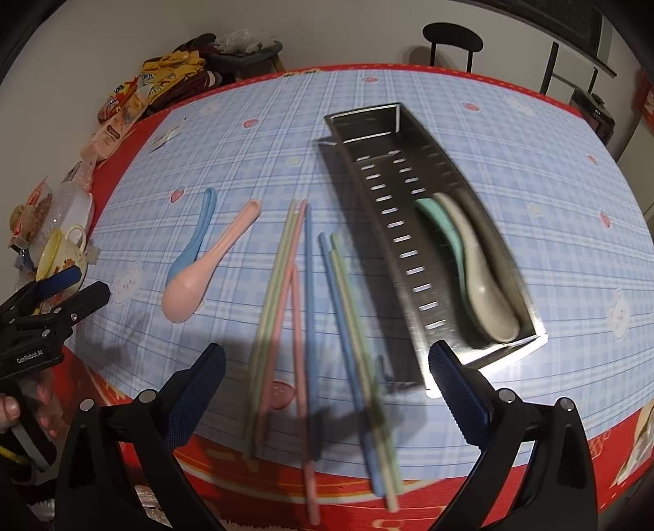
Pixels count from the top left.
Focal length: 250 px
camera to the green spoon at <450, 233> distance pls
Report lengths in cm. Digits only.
18.6
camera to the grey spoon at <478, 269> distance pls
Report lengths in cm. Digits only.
17.0
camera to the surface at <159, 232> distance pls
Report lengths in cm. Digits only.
27.4
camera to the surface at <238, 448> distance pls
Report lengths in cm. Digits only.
16.2
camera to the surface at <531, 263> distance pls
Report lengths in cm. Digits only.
18.1
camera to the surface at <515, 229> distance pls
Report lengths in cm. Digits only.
19.7
